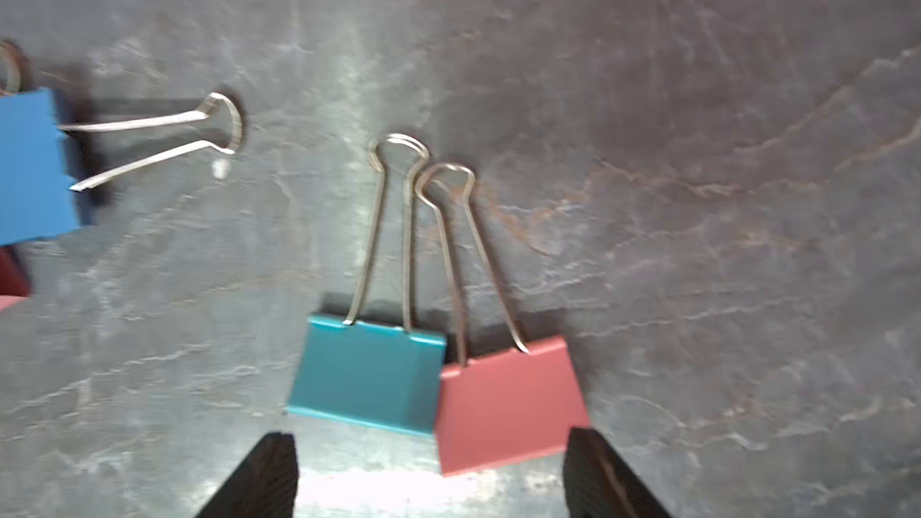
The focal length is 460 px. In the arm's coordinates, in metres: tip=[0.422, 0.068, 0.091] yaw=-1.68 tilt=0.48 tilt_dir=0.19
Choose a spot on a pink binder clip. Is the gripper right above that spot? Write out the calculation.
Pink binder clip: at (512, 409)
Spot straight below the gripper: (457, 344)
Gap right in the picture ≈ 0.020 m
Gap up in the picture ≈ -0.018 m
Picture right, in the arm's axes = (cos(yaw), sin(yaw)) = (cos(-1.68), sin(-1.68)) = (-0.109, -0.994)
Picture up, in the arm's axes = (-sin(yaw), cos(yaw)) = (0.994, -0.109)
Move = gap right * picture right + gap up * picture up = 0.020 * (-0.109, -0.994) + (-0.018) * (0.994, -0.109) = (-0.020, -0.018) m
New position = tip + move = (0.422, 0.068) + (-0.020, -0.018) = (0.402, 0.050) m
Distance to move = sqrt((-0.020)^2 + (-0.018)^2) = 0.027 m
Lined up (within 0.02 m)? 0.027 >= 0.02, so no
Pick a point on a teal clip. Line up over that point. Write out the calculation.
Teal clip: at (370, 369)
Spot straight below the gripper: (457, 344)
Gap right in the picture ≈ -0.030 m
Gap up in the picture ≈ -0.008 m
Picture right, in the arm's axes = (cos(yaw), sin(yaw)) = (cos(-1.68), sin(-1.68)) = (-0.109, -0.994)
Picture up, in the arm's axes = (-sin(yaw), cos(yaw)) = (0.994, -0.109)
Move = gap right * picture right + gap up * picture up = -0.030 * (-0.109, -0.994) + (-0.008) * (0.994, -0.109) = (-0.005, 0.031) m
New position = tip + move = (0.422, 0.068) + (-0.005, 0.031) = (0.417, 0.099) m
Distance to move = sqrt((-0.005)^2 + 0.031^2) = 0.031 m
Lined up to begin with (within 0.02 m)? 0.031 >= 0.02, so no
